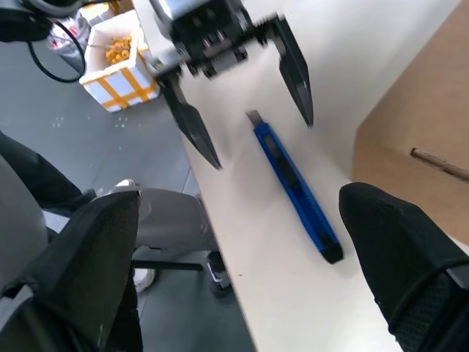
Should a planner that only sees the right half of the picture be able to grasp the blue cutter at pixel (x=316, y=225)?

Yes.

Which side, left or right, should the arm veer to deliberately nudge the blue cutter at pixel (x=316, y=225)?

Right.

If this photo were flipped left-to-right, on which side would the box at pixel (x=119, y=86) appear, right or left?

Right.

